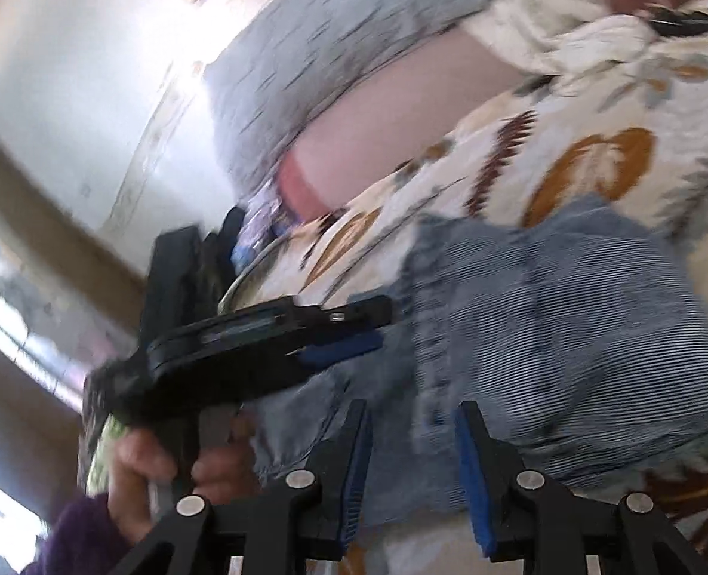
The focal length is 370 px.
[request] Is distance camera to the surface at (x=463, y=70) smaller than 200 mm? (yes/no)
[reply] no
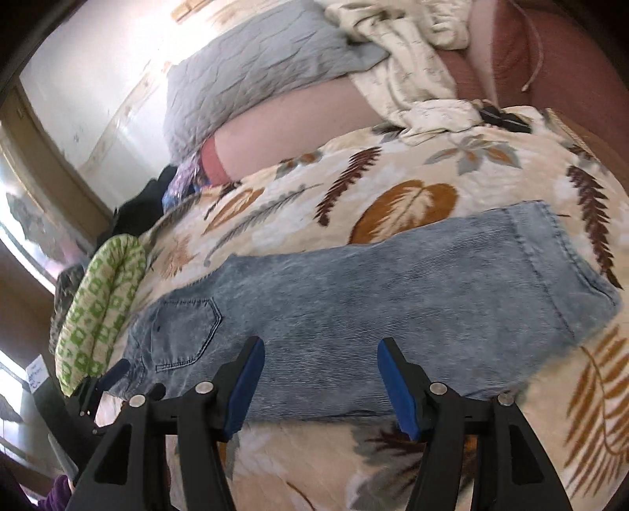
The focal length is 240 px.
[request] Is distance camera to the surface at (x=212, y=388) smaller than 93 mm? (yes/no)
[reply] yes
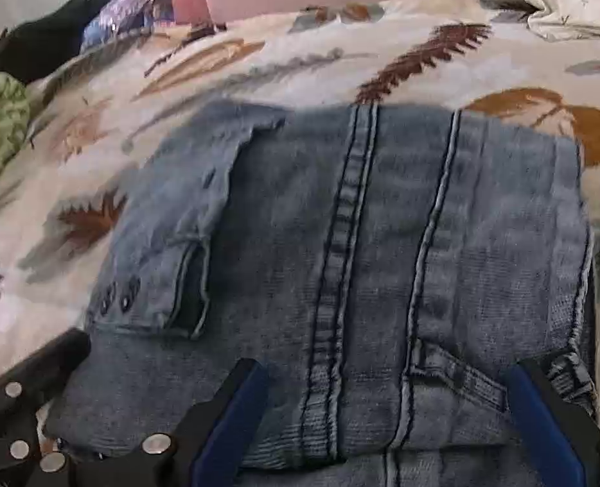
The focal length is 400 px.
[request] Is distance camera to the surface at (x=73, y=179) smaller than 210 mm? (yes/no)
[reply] no
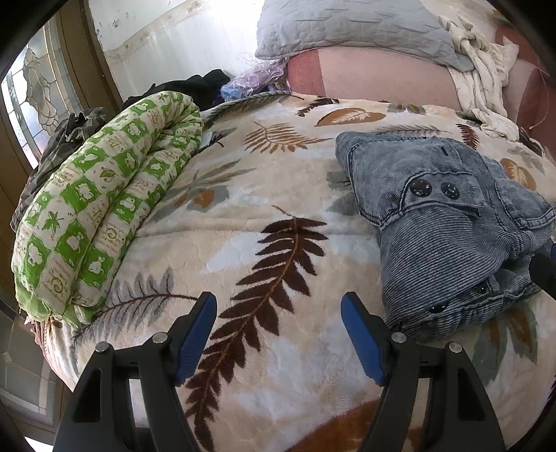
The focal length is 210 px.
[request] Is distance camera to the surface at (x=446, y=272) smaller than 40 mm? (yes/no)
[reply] no
